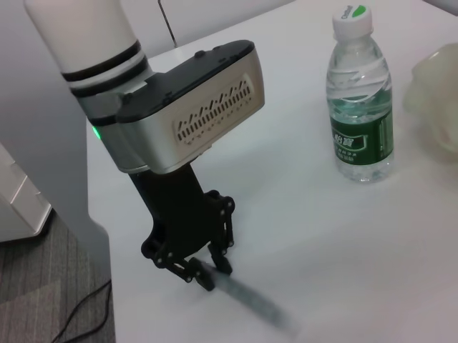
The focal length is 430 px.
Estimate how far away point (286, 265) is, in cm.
41.5
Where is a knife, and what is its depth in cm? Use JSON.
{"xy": [247, 298], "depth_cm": 39.9}
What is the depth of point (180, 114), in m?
0.278
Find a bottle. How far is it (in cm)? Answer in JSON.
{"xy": [361, 108], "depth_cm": 40.4}
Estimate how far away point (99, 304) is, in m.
1.372
